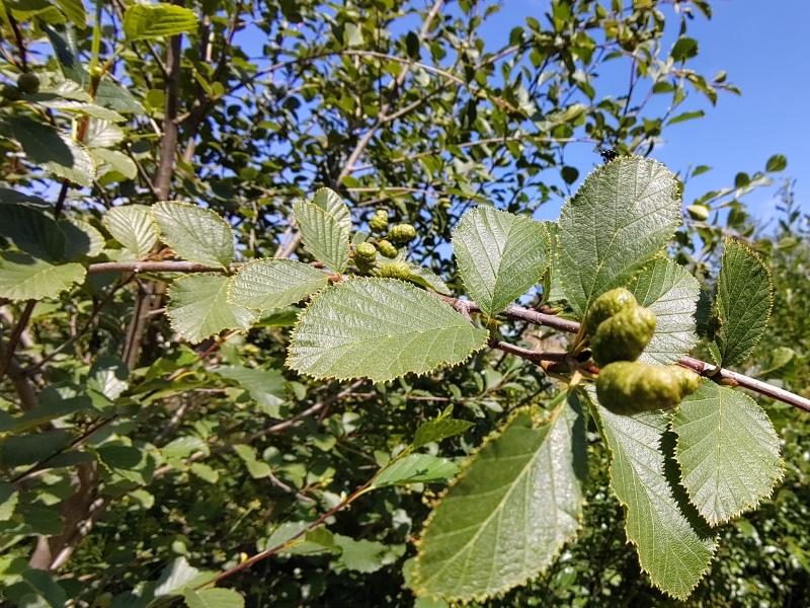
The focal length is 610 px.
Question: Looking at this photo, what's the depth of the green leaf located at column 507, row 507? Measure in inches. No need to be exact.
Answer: 4 inches

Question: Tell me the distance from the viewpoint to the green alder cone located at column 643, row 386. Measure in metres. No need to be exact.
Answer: 0.09 metres

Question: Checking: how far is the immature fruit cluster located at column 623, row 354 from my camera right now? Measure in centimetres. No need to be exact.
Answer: 10 centimetres

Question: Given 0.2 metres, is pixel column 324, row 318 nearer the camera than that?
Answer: yes

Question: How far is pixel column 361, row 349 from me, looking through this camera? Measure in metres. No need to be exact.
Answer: 0.12 metres

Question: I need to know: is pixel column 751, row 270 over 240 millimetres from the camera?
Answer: no

